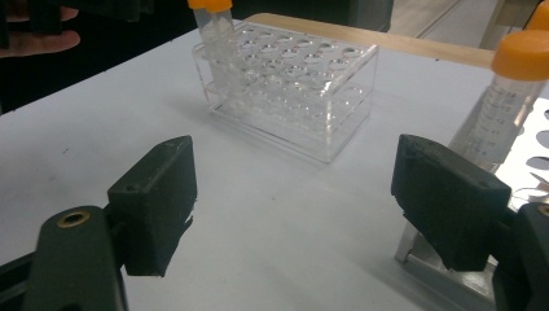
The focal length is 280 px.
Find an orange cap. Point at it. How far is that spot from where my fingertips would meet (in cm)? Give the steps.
Where the fingertips would meet: pixel (296, 171), depth ~ 11.2 cm
Orange cap: pixel (521, 56), depth ~ 9.9 cm
Forward = object depth - fingertip depth = 9.9 - 11.2 = -1.3 cm
Right of the fingertips ~ 7.9 cm
Down from the fingertips ~ -4.2 cm
Total distance = sqrt(forward**2 + right**2 + down**2) = sqrt((-1.3)**2 + 7.9**2 + (-4.2)**2) = 9.0 cm
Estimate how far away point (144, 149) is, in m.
0.283
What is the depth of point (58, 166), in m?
0.278
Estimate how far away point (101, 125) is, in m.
0.323
